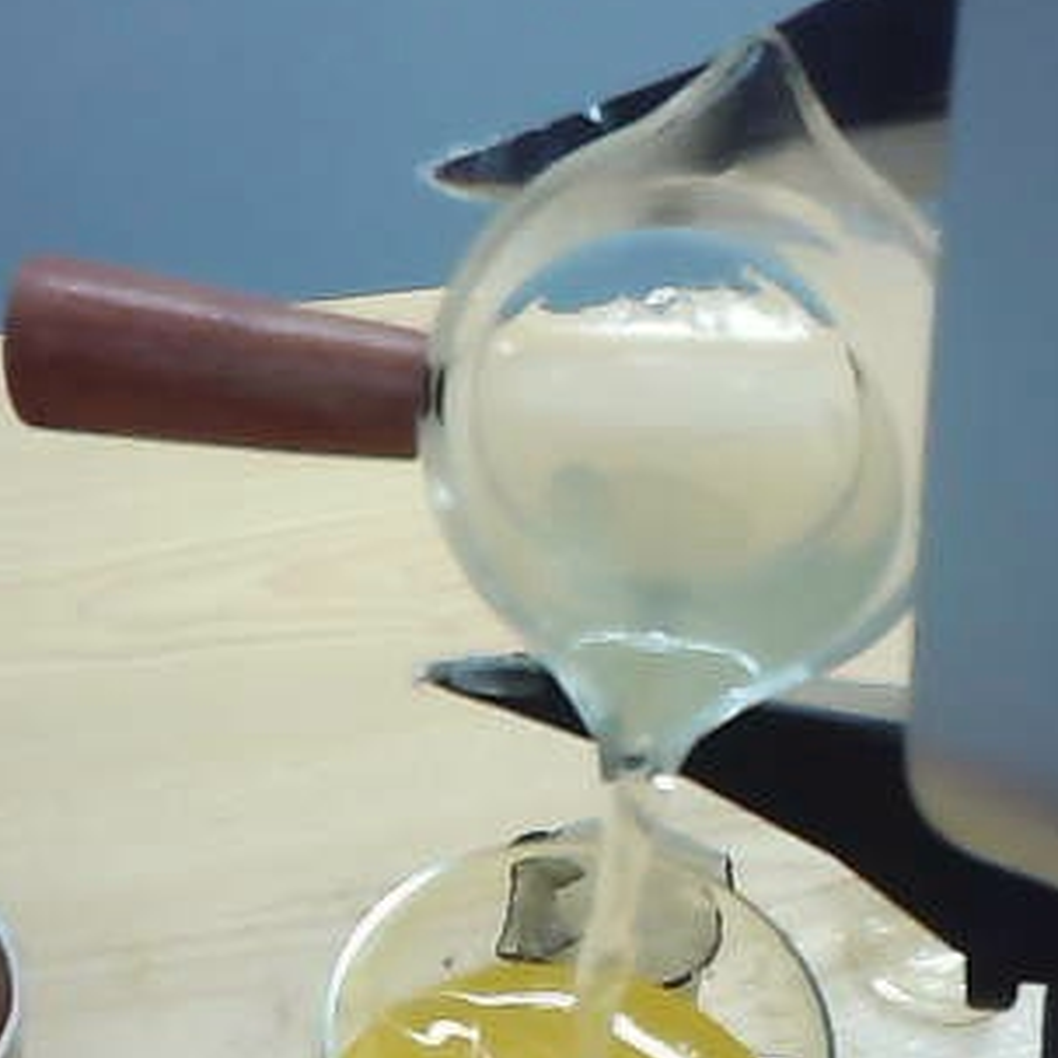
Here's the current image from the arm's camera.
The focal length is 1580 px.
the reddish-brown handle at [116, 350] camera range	17.3 cm
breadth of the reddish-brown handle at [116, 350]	1.6 cm
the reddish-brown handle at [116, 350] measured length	4.5 cm
